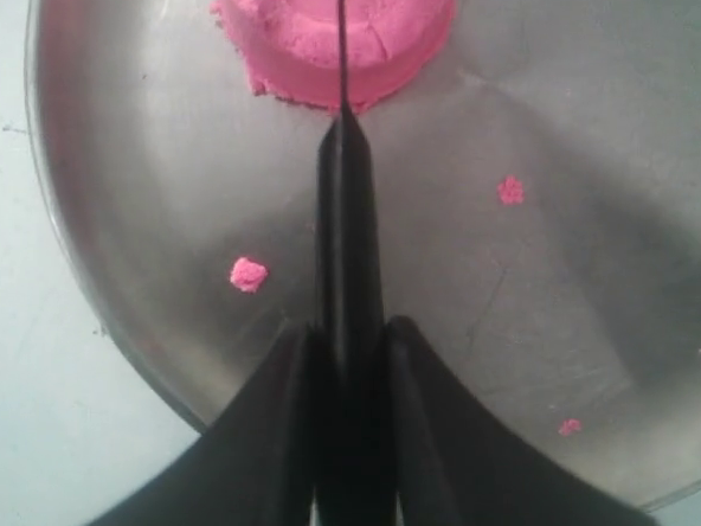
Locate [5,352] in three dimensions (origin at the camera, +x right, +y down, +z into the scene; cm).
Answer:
(-9.9, 2.6, 16.9)

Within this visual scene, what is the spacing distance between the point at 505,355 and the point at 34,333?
13.6 centimetres

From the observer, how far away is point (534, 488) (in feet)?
0.233

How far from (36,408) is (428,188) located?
129 millimetres

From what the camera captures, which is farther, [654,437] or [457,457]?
[654,437]

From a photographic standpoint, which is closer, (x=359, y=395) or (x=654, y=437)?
(x=359, y=395)

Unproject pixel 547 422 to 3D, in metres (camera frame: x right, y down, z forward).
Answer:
(0.057, 0.046, 0.173)

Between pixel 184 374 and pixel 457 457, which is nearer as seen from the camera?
pixel 457 457

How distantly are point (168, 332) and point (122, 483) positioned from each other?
0.153 ft

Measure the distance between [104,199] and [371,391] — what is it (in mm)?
96

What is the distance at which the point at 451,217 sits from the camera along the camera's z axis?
174 millimetres

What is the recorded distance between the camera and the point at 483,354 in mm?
173

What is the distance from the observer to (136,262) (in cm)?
15.9

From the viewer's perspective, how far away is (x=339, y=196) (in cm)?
11.3

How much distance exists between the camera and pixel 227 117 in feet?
0.543

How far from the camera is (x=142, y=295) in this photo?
158 millimetres

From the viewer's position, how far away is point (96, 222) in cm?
15.7

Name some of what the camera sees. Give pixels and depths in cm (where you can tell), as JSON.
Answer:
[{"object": "pink dough", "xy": [330, 36]}, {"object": "black knife", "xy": [348, 236], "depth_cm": 11.1}, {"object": "round steel plate", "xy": [579, 160], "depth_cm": 17.8}]
